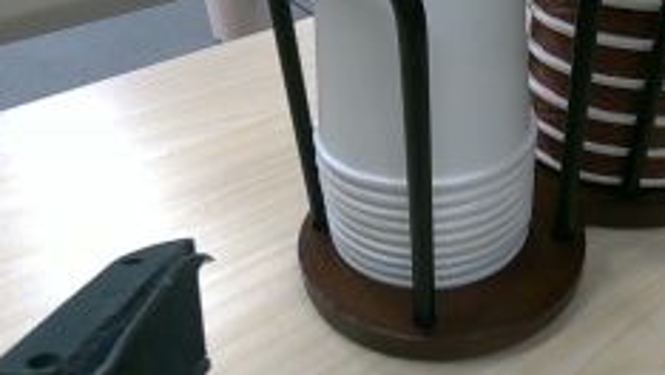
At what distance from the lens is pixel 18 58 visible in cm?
225.0

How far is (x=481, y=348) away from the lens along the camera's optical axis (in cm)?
19.1

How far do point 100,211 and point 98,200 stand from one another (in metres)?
0.010

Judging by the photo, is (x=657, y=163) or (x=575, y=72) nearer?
(x=575, y=72)

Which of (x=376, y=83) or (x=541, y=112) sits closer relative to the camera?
(x=376, y=83)

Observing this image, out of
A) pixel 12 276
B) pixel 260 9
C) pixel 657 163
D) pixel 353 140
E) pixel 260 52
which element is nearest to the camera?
pixel 353 140

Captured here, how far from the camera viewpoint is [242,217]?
275 mm

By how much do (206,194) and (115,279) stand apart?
0.214 metres

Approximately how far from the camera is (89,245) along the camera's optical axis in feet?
0.898

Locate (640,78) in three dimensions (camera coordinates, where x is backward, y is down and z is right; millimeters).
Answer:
(-206, -38, 107)

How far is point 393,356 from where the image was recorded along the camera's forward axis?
199 mm

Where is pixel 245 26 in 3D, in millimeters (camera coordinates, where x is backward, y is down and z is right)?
(-1886, -470, -248)

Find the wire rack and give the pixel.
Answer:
(444, 299)

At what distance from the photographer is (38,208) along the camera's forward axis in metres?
0.302

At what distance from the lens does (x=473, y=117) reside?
0.173 metres

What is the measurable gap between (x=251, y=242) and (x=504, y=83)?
0.130m

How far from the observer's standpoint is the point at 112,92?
0.399 meters

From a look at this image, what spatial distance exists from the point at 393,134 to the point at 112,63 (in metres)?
2.147
